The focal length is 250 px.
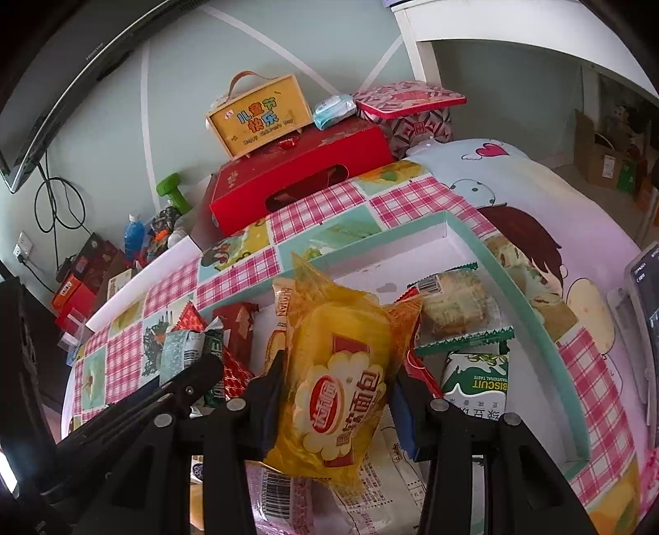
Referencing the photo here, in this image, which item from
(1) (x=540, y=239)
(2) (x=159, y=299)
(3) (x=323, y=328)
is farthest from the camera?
(2) (x=159, y=299)

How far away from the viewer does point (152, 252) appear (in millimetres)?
493

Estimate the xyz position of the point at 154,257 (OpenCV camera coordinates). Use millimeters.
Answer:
(-427, -79, 490)

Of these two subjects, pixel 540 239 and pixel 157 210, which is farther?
pixel 157 210

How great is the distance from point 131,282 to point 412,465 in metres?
0.515

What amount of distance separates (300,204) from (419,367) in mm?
275

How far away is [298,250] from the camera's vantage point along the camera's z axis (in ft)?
0.932

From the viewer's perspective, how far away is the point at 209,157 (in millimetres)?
529

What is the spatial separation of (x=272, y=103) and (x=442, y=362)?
0.548 metres

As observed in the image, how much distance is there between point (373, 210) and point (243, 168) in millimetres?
327

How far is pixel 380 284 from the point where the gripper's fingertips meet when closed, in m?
0.106

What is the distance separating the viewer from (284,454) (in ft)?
0.265

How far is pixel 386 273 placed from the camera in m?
0.224

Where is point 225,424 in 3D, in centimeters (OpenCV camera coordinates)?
(-3.3, 4.1, 6.5)

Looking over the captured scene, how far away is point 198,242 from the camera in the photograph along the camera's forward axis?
0.382 metres

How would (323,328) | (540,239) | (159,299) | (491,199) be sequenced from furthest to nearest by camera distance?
1. (159,299)
2. (491,199)
3. (540,239)
4. (323,328)

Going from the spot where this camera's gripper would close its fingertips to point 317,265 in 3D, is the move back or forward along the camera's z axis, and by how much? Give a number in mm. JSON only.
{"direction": "forward", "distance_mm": 100}

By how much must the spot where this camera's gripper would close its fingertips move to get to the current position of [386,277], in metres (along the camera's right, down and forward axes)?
(0.046, -0.048, 0.092)

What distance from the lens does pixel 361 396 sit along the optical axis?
9.0 cm

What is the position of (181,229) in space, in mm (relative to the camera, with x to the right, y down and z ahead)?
(-317, -127, 446)

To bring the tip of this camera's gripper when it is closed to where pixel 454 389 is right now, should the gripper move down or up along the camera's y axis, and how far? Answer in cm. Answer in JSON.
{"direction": "down", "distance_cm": 1.9}

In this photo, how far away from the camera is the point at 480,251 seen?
0.176 metres

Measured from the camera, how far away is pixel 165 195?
55.6 centimetres

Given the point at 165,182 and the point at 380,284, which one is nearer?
the point at 380,284

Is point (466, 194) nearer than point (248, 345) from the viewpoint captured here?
No

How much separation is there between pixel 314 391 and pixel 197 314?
6.85 inches

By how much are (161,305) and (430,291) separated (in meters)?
0.359
